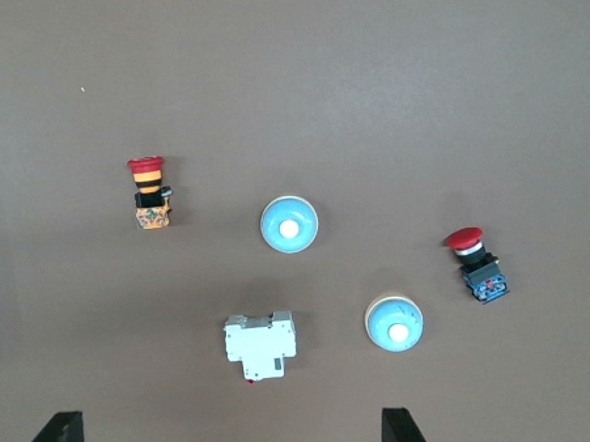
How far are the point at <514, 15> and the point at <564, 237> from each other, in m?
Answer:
0.244 meters
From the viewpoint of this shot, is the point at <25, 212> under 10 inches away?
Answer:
no
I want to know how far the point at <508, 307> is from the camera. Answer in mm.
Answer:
587 millimeters
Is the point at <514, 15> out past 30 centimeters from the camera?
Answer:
yes
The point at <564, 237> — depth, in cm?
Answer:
57.3 centimeters
